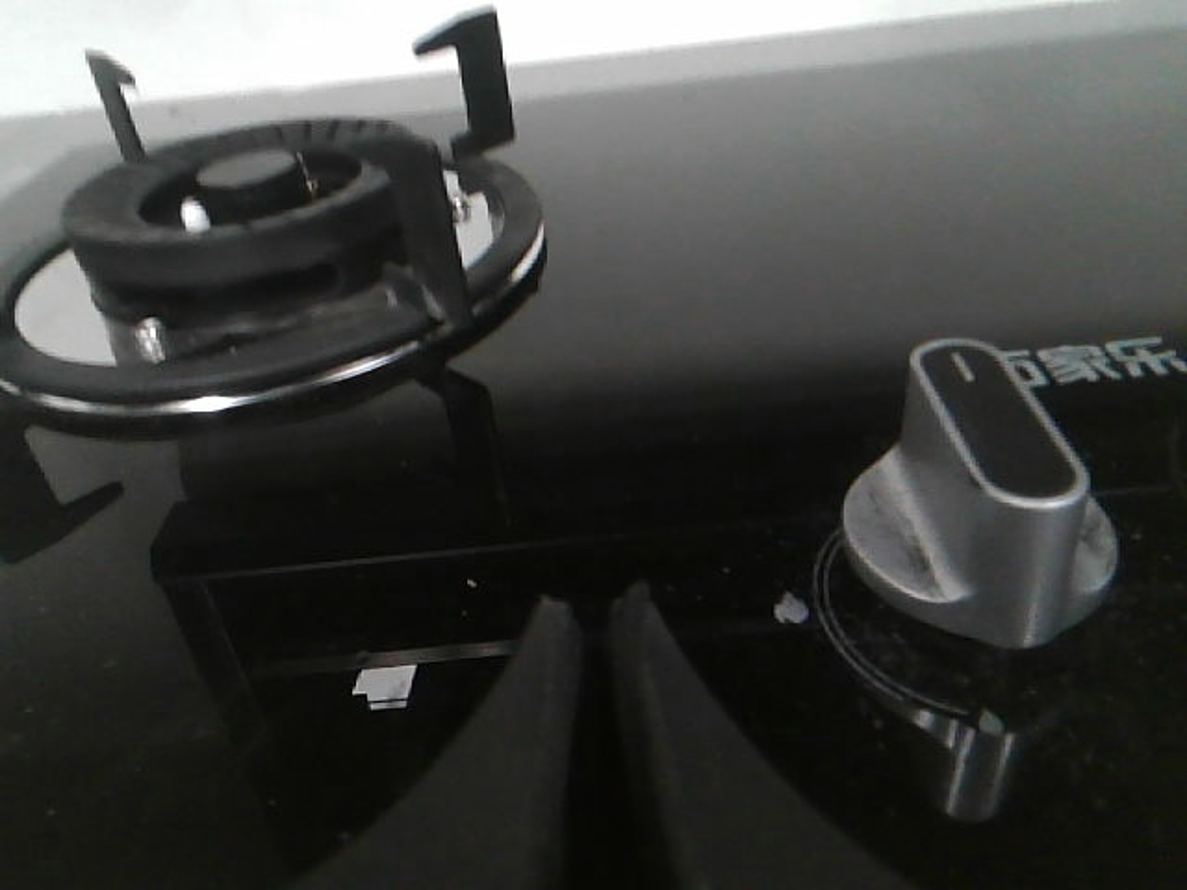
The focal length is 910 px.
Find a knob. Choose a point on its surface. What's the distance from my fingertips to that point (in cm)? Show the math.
Where the fingertips would meet: at (591, 667), depth ≈ 11.6 cm
Knob: at (978, 533), depth ≈ 13.0 cm
Ahead = object depth − fingertip depth = 13.0 − 11.6 = 1.4 cm
Right of the fingertips ≈ 5.5 cm
Down from the fingertips ≈ -1.5 cm
Straight-line distance = √(ahead² + right² + down²) = √(1.4² + 5.5² + (-1.5)²) = 5.9 cm
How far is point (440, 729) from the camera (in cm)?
15.3
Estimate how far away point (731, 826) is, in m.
0.069
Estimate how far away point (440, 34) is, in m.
0.335
